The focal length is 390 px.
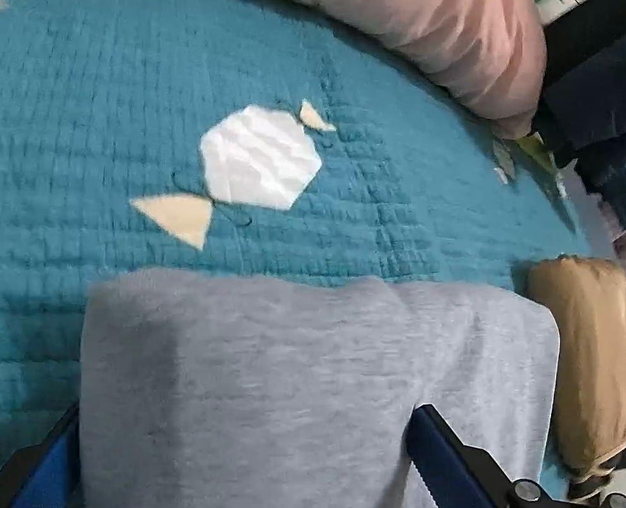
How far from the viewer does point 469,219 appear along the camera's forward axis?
369mm

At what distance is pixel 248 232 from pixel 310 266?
0.037 metres

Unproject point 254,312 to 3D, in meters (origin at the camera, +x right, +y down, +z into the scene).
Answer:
(-0.015, 0.015, 0.097)

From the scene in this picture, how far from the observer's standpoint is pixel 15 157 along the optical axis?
12.1cm

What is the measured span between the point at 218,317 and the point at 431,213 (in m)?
0.261

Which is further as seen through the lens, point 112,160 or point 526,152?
point 526,152

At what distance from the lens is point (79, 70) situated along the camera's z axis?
158 millimetres

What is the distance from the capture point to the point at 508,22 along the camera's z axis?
0.345 metres

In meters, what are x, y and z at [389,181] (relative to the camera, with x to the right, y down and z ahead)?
(0.059, -0.056, 0.289)

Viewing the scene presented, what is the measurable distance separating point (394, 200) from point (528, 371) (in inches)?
6.22

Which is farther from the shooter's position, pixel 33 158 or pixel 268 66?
pixel 268 66

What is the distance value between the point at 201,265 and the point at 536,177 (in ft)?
2.578

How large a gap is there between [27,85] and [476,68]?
1.438ft

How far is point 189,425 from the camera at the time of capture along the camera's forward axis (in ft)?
0.258

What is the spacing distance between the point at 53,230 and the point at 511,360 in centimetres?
20.3

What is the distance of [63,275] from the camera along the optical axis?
0.388 ft

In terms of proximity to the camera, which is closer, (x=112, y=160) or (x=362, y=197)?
(x=112, y=160)

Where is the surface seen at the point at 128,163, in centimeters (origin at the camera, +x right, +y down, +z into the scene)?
(-8.0, -4.3, 15.5)

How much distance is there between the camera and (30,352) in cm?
10.2

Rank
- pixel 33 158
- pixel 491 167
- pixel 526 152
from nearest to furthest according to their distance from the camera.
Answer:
pixel 33 158 < pixel 491 167 < pixel 526 152

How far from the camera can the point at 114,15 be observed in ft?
0.624

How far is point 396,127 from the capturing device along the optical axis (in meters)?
0.344

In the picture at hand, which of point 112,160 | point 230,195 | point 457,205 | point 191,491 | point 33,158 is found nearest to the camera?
point 191,491
